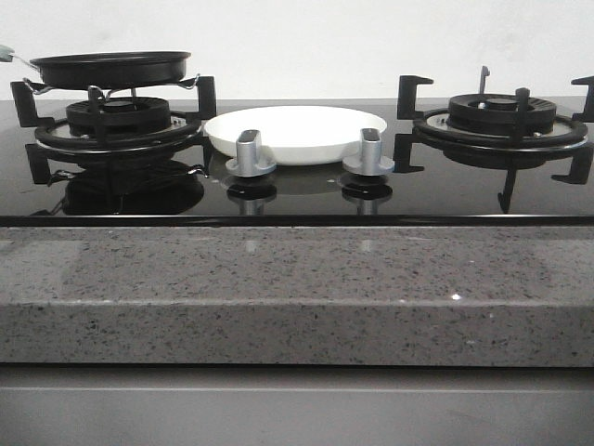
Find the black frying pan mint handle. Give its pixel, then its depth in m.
(106, 68), 0.438 m
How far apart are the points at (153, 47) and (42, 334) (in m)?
0.638
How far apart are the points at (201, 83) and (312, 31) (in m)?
0.302
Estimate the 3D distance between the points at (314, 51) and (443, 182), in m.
0.328
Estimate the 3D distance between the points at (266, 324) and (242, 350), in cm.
2.2
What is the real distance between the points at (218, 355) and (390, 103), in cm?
63.5
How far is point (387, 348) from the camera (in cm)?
24.2
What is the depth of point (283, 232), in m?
0.310
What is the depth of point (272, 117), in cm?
54.9
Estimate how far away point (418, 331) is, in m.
0.238
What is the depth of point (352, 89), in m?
0.777
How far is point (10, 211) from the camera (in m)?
0.878
